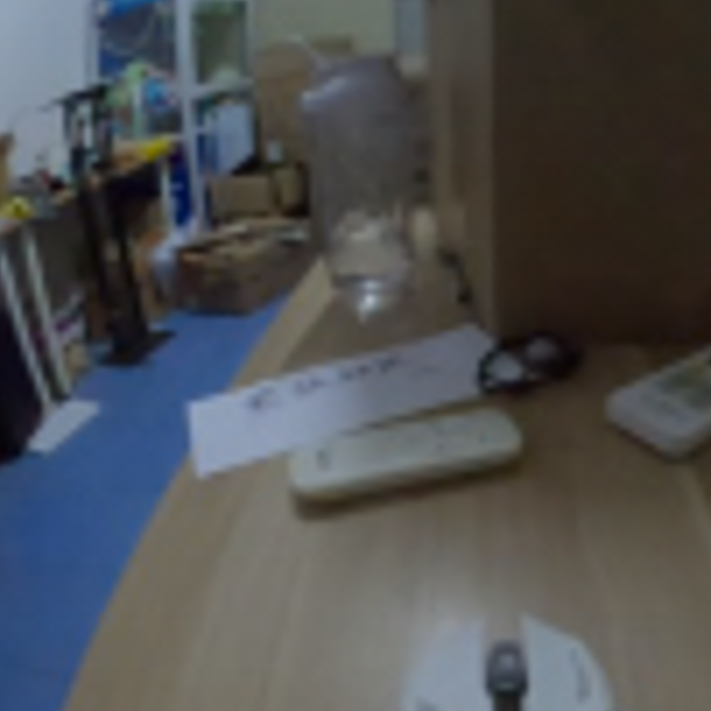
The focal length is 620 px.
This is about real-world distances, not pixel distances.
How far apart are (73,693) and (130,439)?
175.1 centimetres

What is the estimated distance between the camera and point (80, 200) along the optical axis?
2.269 m

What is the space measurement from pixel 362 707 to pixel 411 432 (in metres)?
0.159

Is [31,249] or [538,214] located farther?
[31,249]

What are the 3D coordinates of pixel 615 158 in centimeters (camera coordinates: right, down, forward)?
(15.7, -13.4, 35.8)

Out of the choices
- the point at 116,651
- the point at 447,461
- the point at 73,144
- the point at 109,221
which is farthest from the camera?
the point at 109,221

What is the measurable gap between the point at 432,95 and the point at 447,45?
13.8 cm

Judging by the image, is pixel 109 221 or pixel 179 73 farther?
pixel 179 73

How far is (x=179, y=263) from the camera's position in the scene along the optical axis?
2.731 meters

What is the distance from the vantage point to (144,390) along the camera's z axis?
2.149m

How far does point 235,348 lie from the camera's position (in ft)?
7.707

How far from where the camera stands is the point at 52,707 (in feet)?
3.234

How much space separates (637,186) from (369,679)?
333mm

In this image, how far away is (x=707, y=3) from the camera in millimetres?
298

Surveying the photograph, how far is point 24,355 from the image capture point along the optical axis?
6.557 feet

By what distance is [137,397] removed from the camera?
2.122 metres

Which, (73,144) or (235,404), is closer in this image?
(235,404)

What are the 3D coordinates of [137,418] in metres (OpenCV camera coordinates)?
(-0.738, 0.175, 1.974)

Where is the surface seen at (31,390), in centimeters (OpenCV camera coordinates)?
(-119.2, 5.3, 201.5)

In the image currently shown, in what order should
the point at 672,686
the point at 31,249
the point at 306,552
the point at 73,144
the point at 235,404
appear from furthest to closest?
the point at 73,144 > the point at 31,249 > the point at 235,404 > the point at 306,552 > the point at 672,686

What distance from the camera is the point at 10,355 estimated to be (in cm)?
190.8

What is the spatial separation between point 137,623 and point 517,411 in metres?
0.241

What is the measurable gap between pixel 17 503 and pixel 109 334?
3.034ft
